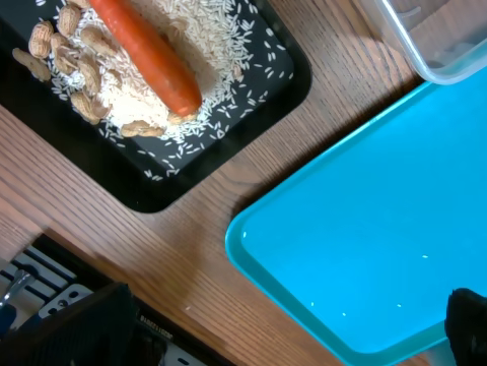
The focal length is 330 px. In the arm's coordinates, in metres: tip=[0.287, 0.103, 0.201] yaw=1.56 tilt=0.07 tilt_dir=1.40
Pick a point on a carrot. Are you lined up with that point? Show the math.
Carrot: at (149, 51)
Where the gripper would land: (273, 122)
Offset right in the picture ≈ -0.084 m
Offset up in the picture ≈ 0.052 m
Picture right, in the arm's axes = (cos(yaw), sin(yaw)) = (cos(1.56), sin(1.56)) = (0.011, 1.000)
Picture up, in the arm's axes = (-sin(yaw), cos(yaw)) = (-1.000, 0.011)
Move = offset right × picture right + offset up × picture up = -0.084 × (0.011, 1.000) + 0.052 × (-1.000, 0.011) = (-0.053, -0.083) m
Goal = tip + move = (0.287, 0.103) + (-0.053, -0.083) = (0.234, 0.020) m
Distance to move = √((-0.053)² + (-0.083)²) = 0.098 m
Lined up (within 0.02 m)? 0.098 ≥ 0.02, so no
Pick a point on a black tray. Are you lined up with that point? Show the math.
Black tray: at (200, 153)
Where the gripper would land: (273, 122)
Offset right in the picture ≈ -0.065 m
Offset up in the picture ≈ -0.035 m
Picture right, in the arm's axes = (cos(yaw), sin(yaw)) = (cos(1.56), sin(1.56)) = (0.011, 1.000)
Picture up, in the arm's axes = (-sin(yaw), cos(yaw)) = (-1.000, 0.011)
Move = offset right × picture right + offset up × picture up = -0.065 × (0.011, 1.000) + (-0.035) × (-1.000, 0.011) = (0.034, -0.065) m
Goal = tip + move = (0.287, 0.103) + (0.034, -0.065) = (0.321, 0.038) m
Distance to move = √(0.034² + (-0.065)²) = 0.073 m
Lined up (within 0.02 m)? 0.073 ≥ 0.02, so no
